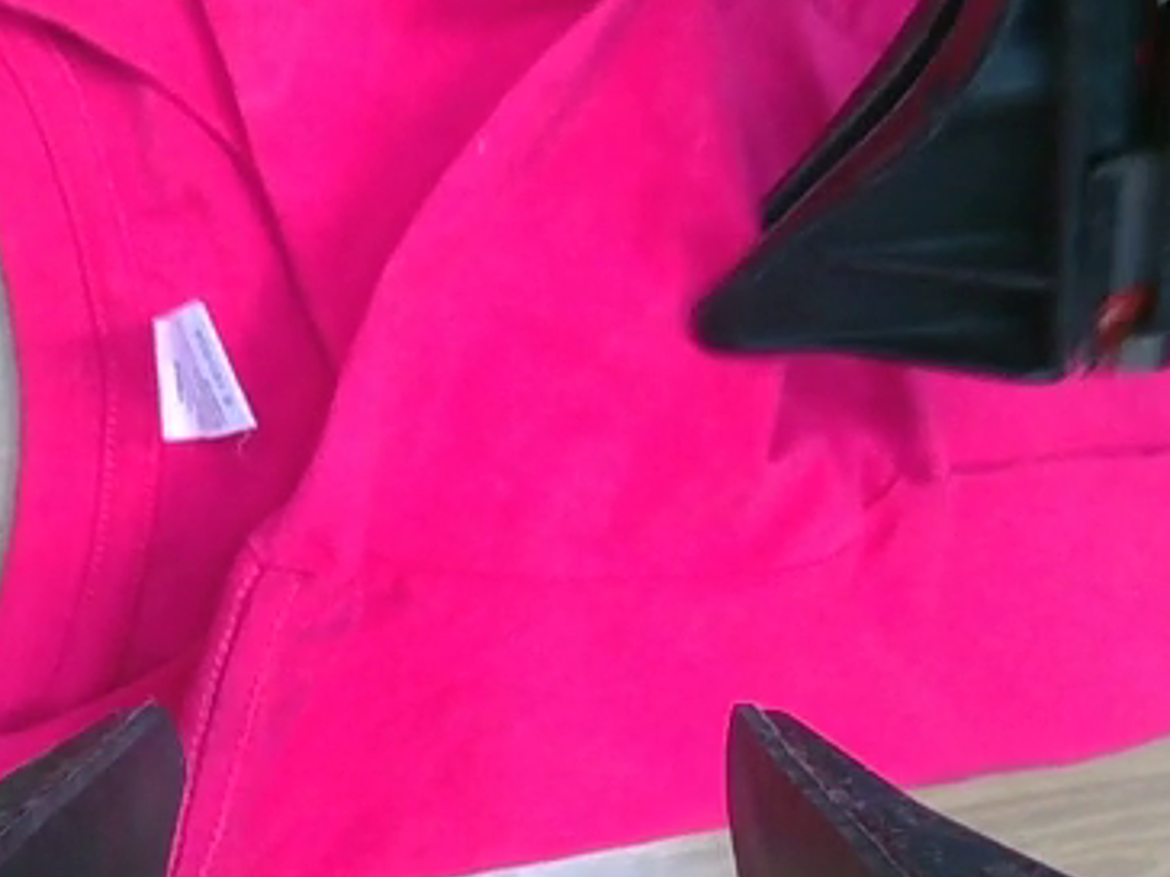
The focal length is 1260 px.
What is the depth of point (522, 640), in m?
0.29
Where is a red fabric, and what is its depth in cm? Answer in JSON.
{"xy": [432, 88], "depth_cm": 27.9}
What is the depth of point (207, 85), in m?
0.25
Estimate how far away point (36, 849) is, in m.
0.11
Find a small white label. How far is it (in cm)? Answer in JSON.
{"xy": [204, 403], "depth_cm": 24.9}
